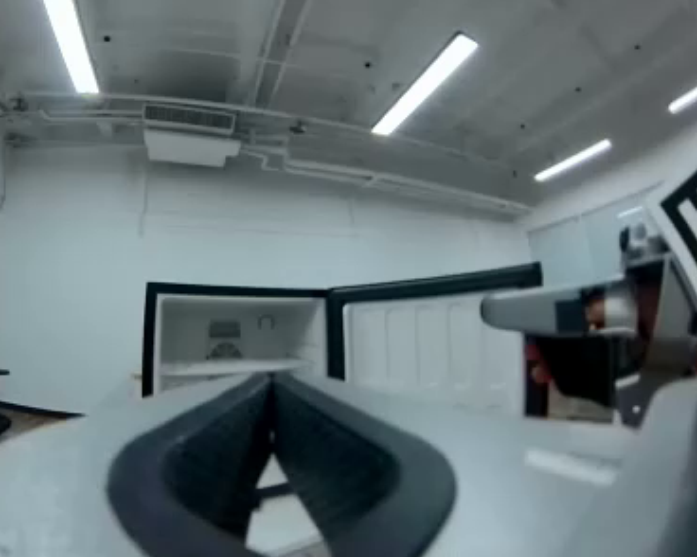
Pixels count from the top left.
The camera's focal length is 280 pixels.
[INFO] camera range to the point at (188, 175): 268 cm.
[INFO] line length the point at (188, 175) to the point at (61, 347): 234 cm.
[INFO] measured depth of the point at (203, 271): 272 cm.
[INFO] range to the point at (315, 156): 316 cm.
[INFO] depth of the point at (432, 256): 437 cm.
